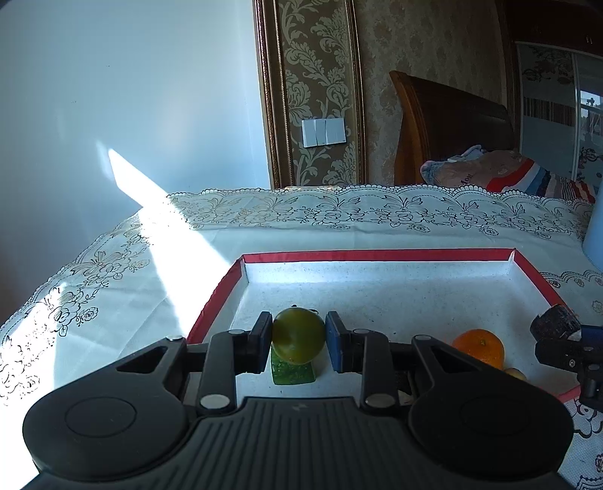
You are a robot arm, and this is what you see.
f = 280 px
Q1. Looking at this photo, what's the depth of the red-rimmed tray at (377, 254) in centimeters?
A1. 27.8

Q2. Compare the depth of the spot at pixel (407, 62) and the orange at (480, 346). Which is farther?
A2. spot at pixel (407, 62)

Q3. How much extra depth does the spot at pixel (437, 153) have over the spot at pixel (263, 152) in centimeters?
A3. 31.4

Q4. What distance is the spot at pixel (454, 158) from the camera at in centimeters?
A4. 118.2

Q5. how much further back is the spot at pixel (438, 245) compared to the round green fruit at (298, 337)
In centimeters, please.
A5. 20.4

Q6. Depth of the spot at pixel (468, 246) from the viewer in centimeters?
A6. 33.3

